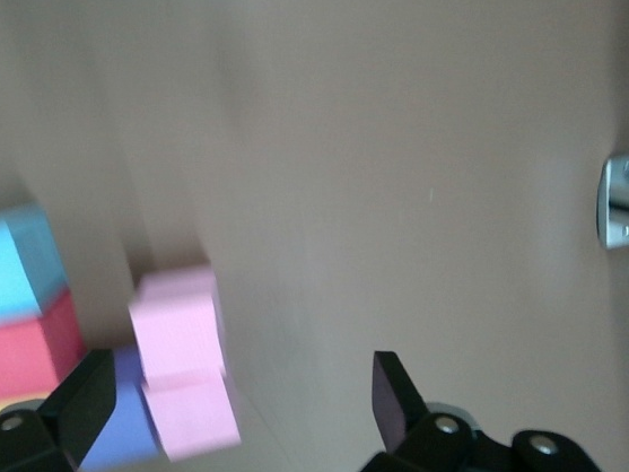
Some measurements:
> If the red block seen at <23, 357> is towed to the left on screen, is it being pulled toward the end pink block seen at <173, 313>?
No
> Interpolating halfway from the end pink block seen at <173, 313> toward the red block seen at <23, 357>, is the new point to the left or right of where you started?
Left
